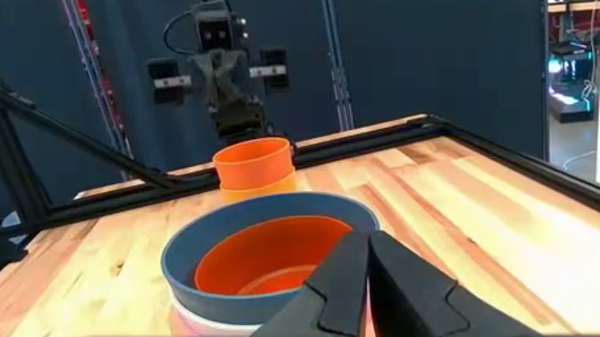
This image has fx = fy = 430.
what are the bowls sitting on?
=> they're on a light wooden tabletop with a black frame around its edge.
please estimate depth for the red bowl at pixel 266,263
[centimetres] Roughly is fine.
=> around 35 cm
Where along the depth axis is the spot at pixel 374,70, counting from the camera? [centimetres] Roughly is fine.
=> around 151 cm
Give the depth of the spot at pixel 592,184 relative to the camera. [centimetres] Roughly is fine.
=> around 46 cm
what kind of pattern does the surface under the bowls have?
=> it has strips of wood grain in lighter and darker tan shades.
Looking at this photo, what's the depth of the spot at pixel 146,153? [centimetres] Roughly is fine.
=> around 150 cm
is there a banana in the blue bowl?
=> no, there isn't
